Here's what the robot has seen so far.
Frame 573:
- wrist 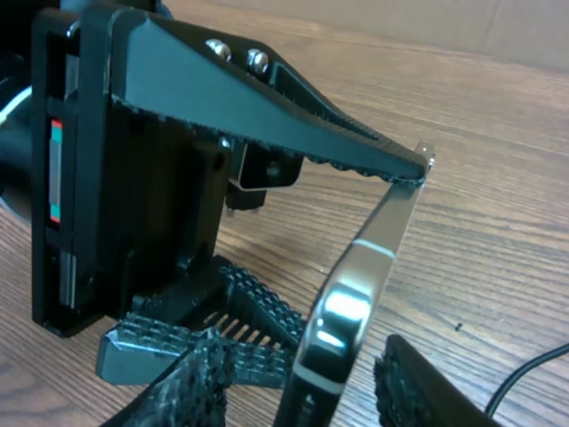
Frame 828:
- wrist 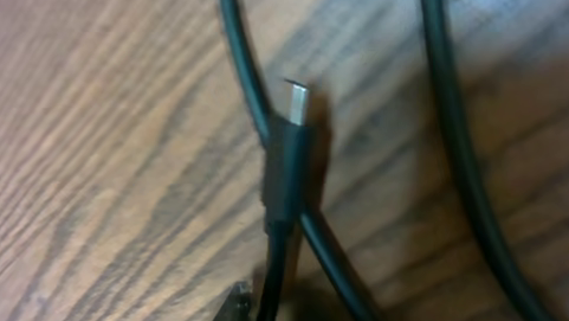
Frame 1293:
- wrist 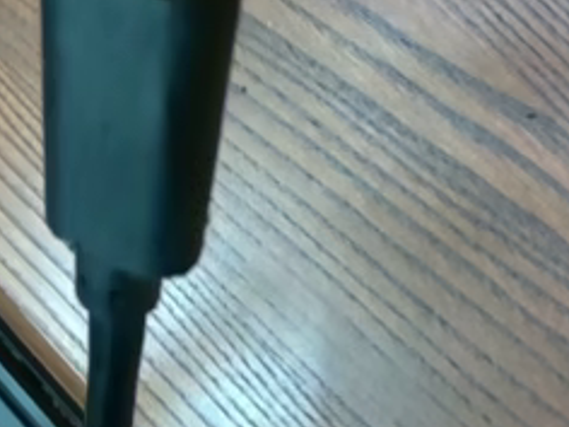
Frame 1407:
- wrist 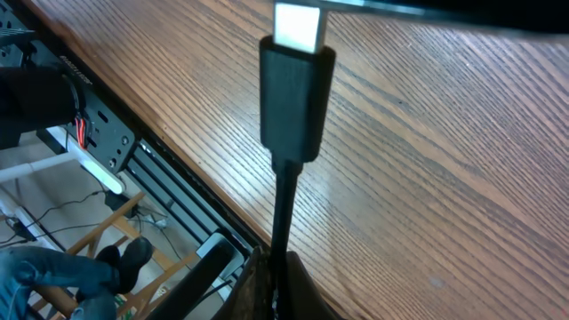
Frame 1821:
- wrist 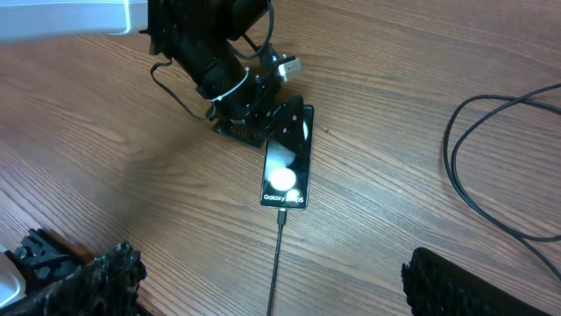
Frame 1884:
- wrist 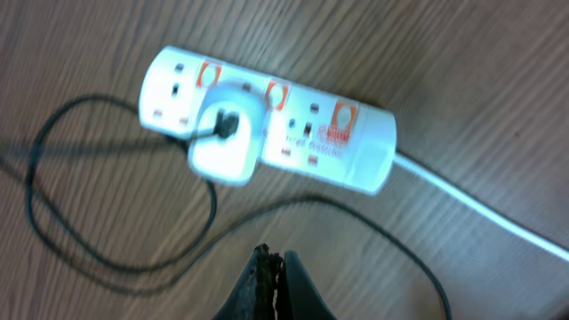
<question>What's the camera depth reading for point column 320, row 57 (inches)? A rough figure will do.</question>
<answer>around 9 inches</answer>
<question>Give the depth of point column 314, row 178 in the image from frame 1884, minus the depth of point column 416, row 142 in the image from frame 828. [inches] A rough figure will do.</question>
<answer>7 inches</answer>
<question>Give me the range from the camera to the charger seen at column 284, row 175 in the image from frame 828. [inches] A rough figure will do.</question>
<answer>around 3 inches</answer>
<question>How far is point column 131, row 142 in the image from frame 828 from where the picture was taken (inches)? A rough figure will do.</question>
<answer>around 5 inches</answer>
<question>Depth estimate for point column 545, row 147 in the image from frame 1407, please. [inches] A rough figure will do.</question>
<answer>around 8 inches</answer>
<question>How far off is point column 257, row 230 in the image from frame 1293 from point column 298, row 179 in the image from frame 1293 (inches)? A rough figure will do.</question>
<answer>around 1 inch</answer>
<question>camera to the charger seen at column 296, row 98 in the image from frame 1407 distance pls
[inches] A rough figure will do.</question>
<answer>around 3 inches</answer>
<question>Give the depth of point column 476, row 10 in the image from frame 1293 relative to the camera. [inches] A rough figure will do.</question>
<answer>around 10 inches</answer>
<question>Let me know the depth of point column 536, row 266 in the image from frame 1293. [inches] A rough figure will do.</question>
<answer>around 10 inches</answer>
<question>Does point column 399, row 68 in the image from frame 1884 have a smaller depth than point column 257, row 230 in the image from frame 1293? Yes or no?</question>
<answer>yes</answer>
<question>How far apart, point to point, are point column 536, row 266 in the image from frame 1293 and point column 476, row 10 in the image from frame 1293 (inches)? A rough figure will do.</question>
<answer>around 3 inches</answer>
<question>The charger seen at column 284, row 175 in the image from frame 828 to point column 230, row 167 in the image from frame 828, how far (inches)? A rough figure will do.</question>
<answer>around 1 inch</answer>
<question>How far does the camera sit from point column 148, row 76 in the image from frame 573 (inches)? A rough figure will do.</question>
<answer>around 3 inches</answer>
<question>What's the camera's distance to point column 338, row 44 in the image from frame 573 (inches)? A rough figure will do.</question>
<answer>around 20 inches</answer>
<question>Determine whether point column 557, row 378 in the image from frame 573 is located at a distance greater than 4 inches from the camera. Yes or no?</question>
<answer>yes</answer>
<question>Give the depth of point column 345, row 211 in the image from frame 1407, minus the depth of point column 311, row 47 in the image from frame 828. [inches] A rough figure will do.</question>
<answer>7 inches</answer>
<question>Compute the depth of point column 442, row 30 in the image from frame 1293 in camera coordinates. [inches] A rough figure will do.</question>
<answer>around 10 inches</answer>
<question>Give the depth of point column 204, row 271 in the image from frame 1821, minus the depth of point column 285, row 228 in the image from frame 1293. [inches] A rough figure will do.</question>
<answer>6 inches</answer>
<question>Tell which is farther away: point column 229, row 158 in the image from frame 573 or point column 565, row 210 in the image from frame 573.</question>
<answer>point column 565, row 210 in the image from frame 573</answer>
